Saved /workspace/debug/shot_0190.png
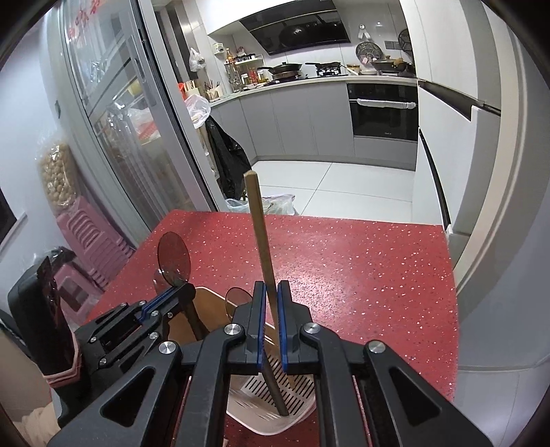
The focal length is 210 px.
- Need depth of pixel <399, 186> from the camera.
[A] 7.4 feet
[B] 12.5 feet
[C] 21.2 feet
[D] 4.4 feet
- D
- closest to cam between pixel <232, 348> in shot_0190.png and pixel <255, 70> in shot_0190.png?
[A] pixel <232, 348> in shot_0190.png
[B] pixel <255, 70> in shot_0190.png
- A
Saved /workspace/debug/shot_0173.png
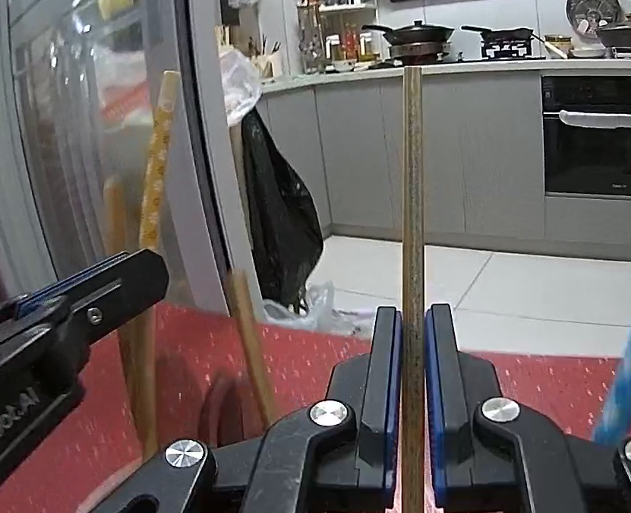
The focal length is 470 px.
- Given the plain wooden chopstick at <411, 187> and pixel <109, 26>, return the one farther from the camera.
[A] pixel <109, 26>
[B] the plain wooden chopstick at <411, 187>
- A
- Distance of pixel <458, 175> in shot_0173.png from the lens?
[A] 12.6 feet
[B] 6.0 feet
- B
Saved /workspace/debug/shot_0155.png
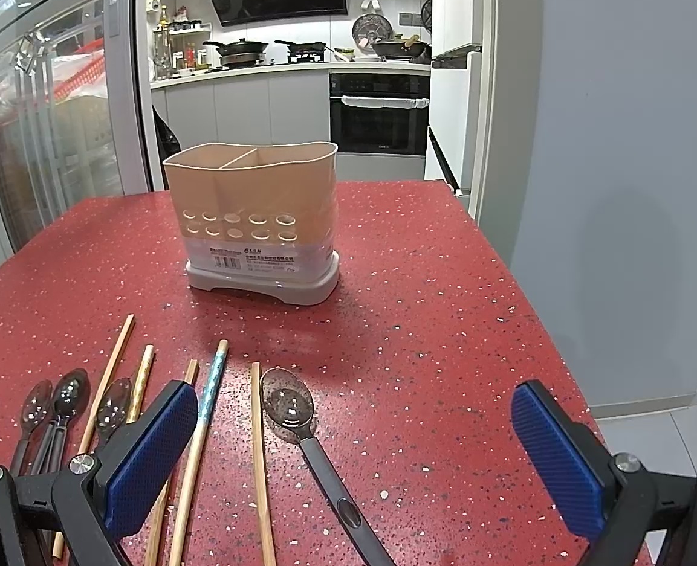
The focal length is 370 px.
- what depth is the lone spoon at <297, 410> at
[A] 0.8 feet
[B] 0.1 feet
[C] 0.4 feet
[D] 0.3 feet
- A
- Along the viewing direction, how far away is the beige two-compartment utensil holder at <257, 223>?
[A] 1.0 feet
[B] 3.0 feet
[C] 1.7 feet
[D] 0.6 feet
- A
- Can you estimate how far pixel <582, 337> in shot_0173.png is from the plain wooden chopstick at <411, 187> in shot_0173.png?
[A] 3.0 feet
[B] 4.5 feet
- B
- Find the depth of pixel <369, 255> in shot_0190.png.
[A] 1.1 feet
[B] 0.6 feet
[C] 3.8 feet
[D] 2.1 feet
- A
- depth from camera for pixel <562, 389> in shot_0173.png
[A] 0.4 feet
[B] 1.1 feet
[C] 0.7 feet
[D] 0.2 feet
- B
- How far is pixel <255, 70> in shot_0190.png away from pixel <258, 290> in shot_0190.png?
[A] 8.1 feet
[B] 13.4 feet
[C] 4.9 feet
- A
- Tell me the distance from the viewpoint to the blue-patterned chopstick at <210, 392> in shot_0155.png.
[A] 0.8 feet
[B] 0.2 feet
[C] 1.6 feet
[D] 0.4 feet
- A
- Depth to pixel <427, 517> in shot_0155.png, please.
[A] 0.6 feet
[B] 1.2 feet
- A
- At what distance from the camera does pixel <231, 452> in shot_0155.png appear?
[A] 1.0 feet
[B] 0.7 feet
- B
